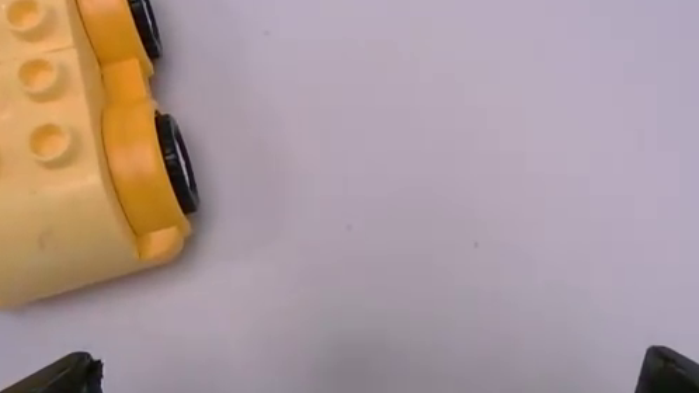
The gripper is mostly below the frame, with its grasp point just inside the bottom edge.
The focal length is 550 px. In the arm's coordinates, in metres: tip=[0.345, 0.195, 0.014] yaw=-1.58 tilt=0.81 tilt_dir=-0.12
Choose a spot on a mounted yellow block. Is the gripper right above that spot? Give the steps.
Mounted yellow block: pixel (58, 187)
Where the gripper would land: (349, 383)
Gap right in the image ≈ -0.062 m
Gap up in the image ≈ 0.038 m
Image right, in the arm's axes = (cos(yaw), sin(yaw)) = (cos(-1.58), sin(-1.58)) = (-0.009, -1.000)
Image up, in the arm's axes = (-sin(yaw), cos(yaw)) = (1.000, -0.009)
Move = gap right × image right + gap up × image up = -0.062 × (-0.009, -1.000) + 0.038 × (1.000, -0.009) = (0.039, 0.062) m
New position = tip + move = (0.345, 0.195) + (0.039, 0.062) = (0.384, 0.257) m
Length of the move = √(0.039² + 0.062²) = 0.073 m
Lined up (within 0.02 m)? 0.073 ≥ 0.02, so no
